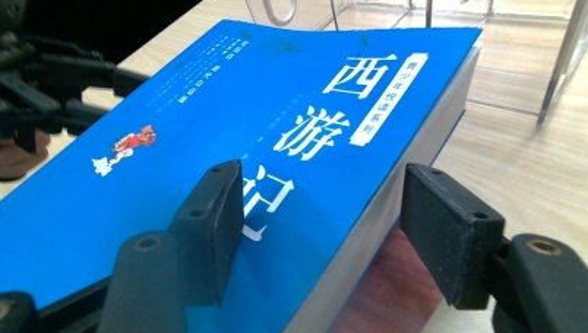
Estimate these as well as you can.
Prompt: Checking: how far is point x=419, y=133 from my camera right now? Roughly is fine.
Response: 11 centimeters

Prompt: Now determine: point x=37, y=194 or point x=354, y=165, which is farther from the camera?
Response: point x=37, y=194

Prompt: What's the z-distance of point x=155, y=130 from the camera? Roughly is fine.
Response: 17 centimeters

Prompt: Which one is closer up, point x=252, y=211 or point x=300, y=63?
Response: point x=252, y=211

